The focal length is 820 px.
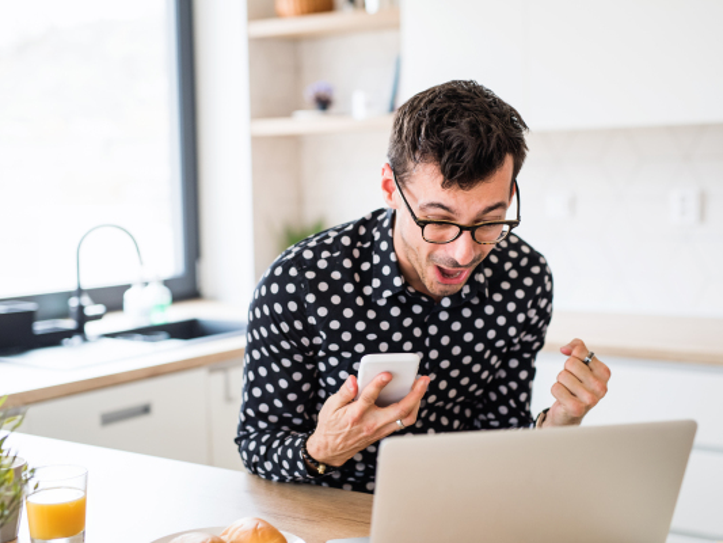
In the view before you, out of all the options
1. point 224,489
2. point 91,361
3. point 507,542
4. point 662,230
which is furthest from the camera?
point 662,230

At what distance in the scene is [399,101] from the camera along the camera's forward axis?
3.00 meters

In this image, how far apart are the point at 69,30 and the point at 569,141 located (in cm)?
182

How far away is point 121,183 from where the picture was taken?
3110 mm

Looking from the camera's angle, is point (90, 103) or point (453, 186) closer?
point (453, 186)

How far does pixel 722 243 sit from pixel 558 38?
879mm

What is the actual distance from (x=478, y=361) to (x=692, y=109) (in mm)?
1315

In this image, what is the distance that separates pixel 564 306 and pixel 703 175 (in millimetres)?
648

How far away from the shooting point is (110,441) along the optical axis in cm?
214

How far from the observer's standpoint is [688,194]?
2745 mm

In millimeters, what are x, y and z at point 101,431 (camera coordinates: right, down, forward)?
(-669, 409, 2097)

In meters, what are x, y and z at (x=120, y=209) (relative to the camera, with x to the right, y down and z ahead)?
(-0.92, -0.24, 3.11)

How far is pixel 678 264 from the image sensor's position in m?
2.79

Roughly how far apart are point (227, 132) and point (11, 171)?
0.86 meters

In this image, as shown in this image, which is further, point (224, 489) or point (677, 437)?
point (224, 489)

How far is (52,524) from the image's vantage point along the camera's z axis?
92cm

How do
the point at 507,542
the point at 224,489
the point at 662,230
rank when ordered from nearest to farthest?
the point at 507,542 < the point at 224,489 < the point at 662,230

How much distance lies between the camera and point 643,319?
8.94ft

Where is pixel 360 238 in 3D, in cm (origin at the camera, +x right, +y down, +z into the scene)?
(0, -6, 155)

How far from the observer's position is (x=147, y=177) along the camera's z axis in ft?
10.6

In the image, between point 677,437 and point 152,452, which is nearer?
point 677,437

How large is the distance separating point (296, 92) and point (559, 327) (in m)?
1.58

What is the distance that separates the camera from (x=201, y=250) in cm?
341
